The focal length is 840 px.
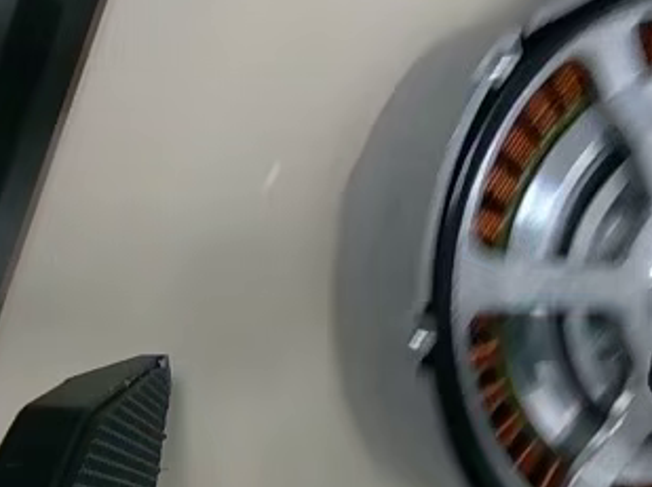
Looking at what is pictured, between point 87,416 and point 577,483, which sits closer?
point 87,416

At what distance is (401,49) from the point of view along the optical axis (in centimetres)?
12.6

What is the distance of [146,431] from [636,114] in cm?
7.3

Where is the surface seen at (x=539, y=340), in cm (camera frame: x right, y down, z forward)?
(2.7, 1.2, 10.7)

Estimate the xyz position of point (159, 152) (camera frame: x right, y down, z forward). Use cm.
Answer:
(-2.2, -1.2, 11.2)

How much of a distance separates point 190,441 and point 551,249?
5.4 cm

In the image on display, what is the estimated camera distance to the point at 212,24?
11.5 centimetres

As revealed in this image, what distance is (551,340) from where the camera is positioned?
0.11m

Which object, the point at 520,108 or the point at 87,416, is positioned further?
the point at 520,108

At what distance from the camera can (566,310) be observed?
108mm

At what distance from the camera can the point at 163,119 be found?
0.11 meters

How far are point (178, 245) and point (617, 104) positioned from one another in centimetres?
6.1

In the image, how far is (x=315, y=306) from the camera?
0.12 meters

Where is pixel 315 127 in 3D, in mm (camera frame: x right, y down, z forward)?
(-2, -16, 121)

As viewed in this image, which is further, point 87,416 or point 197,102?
point 197,102

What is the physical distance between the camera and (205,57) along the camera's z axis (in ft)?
0.38

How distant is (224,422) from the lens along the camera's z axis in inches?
4.48

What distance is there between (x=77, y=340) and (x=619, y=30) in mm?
83

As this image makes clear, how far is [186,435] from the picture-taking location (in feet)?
0.37

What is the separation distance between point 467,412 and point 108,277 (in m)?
0.05
